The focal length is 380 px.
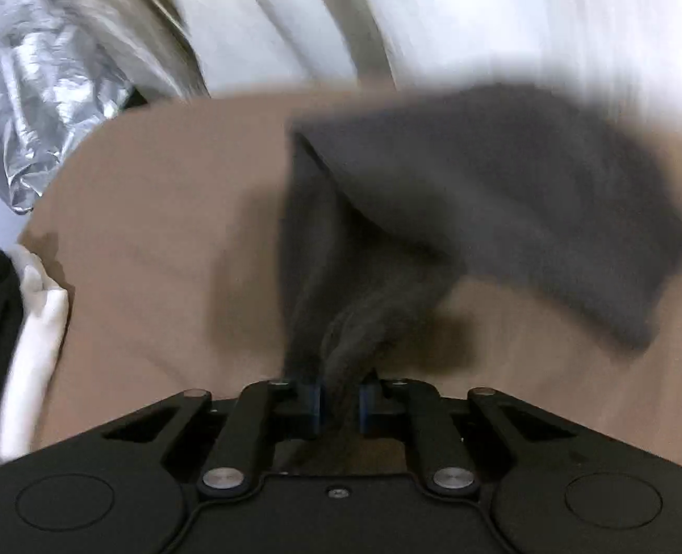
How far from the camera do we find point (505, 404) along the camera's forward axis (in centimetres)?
8.5

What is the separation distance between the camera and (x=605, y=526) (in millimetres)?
39

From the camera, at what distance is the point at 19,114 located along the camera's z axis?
2.235ft

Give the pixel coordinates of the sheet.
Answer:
(150, 239)

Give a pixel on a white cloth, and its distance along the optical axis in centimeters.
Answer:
[37,333], 27.2 centimeters

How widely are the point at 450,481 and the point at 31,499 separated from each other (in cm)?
7.0

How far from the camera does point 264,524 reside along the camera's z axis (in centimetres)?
4.8

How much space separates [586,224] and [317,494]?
166 mm

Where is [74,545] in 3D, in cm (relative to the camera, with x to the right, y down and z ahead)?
(-3.7, 3.7, 3.5)

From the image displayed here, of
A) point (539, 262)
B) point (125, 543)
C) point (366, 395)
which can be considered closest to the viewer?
point (125, 543)

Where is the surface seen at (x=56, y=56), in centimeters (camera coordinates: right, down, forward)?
(-72.8, -57.2, 68.8)

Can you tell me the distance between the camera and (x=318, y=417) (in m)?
0.094

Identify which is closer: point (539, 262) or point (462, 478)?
point (462, 478)

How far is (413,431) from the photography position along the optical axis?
76 mm

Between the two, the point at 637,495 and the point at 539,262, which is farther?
the point at 539,262

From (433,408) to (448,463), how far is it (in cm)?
2.4

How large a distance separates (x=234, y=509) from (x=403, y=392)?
57mm

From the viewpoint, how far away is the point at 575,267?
15.1 cm

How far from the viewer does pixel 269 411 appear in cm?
8.8
